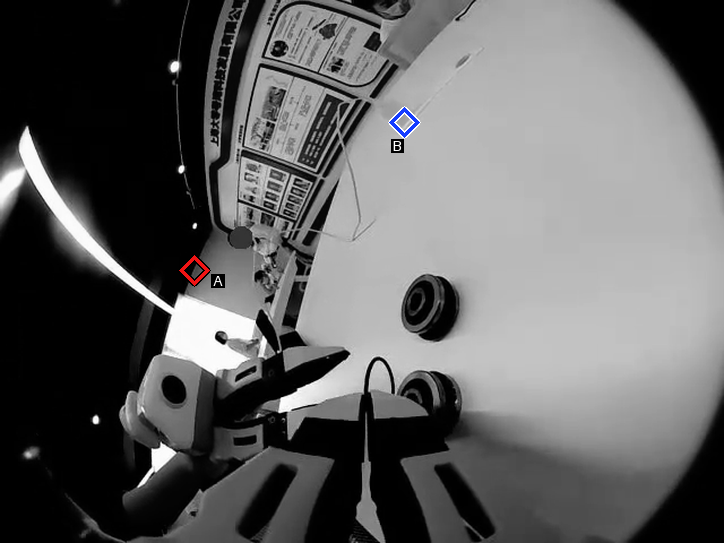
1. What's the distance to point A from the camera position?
about 3.66 m
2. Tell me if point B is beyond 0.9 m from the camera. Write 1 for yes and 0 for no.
0
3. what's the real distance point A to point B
about 4.66 m
